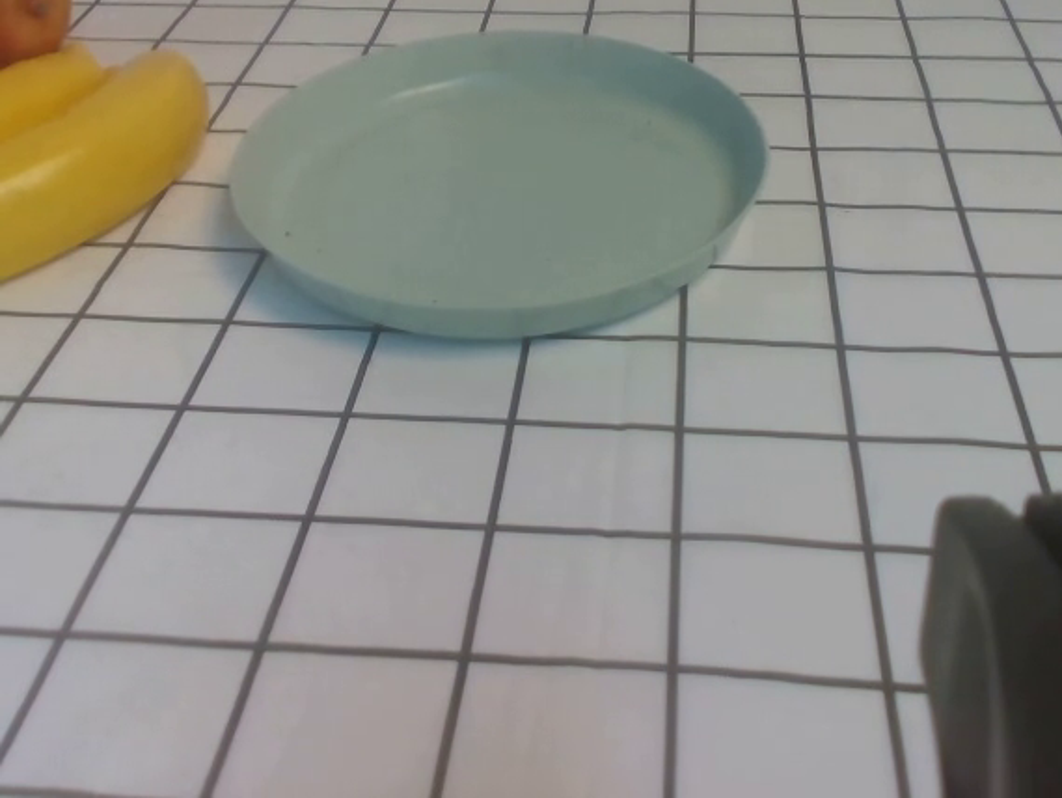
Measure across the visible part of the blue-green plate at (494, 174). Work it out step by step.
True size ≈ 18.7 cm
Edges: (230, 185), (761, 185)
Size in the image = 761 - 230 = 531 px
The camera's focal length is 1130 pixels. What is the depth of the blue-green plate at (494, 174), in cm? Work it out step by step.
Depth = focal length * true size / size in the image = 1130 * 18.7 / 531 = 39.8 cm
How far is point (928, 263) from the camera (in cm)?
39.0
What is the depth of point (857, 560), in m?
0.29
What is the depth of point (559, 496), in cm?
31.1
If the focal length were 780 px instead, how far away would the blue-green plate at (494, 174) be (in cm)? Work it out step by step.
Depth = focal length * true size / size in the image = 780 * 18.7 / 531 = 27.5 cm
